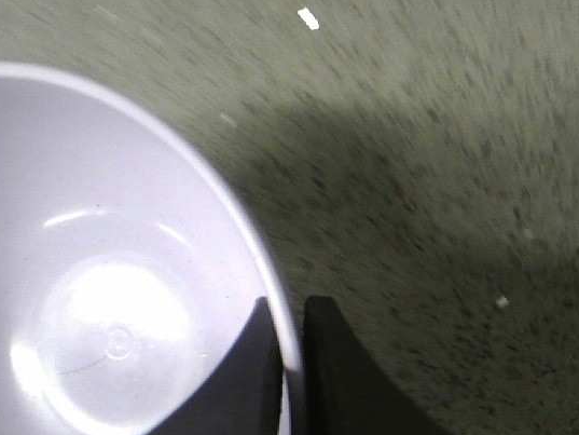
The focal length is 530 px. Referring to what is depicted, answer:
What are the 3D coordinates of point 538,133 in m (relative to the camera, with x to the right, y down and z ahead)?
(0.083, -0.028, 0.179)

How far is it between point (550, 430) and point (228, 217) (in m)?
0.120

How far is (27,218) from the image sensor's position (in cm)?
15.7

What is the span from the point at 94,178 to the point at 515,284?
13.4 cm

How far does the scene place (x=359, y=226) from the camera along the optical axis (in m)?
0.193

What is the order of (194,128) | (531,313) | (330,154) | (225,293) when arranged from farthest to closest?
(194,128) → (330,154) → (531,313) → (225,293)

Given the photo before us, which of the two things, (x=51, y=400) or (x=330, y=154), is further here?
(x=330, y=154)

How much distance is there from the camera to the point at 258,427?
70mm

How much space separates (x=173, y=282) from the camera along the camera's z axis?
0.159m

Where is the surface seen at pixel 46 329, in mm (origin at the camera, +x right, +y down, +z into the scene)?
(-73, 34, 165)

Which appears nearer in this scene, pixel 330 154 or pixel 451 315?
pixel 451 315

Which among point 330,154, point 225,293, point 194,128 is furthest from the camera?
point 194,128

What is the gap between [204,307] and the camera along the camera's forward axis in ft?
0.509

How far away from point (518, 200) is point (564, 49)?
0.054 metres

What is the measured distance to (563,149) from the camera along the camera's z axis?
0.577 ft

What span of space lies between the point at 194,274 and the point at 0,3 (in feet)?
0.677

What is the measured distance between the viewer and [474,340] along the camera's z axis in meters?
0.177

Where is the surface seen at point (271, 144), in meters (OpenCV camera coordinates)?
(-0.007, -0.029, 0.209)

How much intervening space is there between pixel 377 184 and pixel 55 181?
0.348 feet

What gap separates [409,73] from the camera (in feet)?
0.640

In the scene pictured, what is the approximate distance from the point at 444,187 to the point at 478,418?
2.99 inches

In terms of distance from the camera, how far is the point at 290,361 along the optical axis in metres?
0.096
